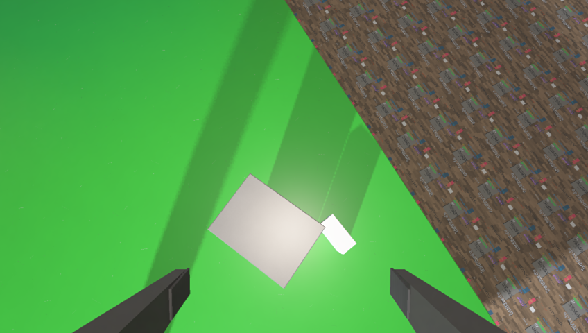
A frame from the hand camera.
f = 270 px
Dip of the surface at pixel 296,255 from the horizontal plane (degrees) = 0
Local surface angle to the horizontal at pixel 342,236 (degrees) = 0
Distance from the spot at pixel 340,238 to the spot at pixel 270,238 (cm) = 18.6
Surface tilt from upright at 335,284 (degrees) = 90
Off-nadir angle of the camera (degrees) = 14
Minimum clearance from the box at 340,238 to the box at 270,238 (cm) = 0.7
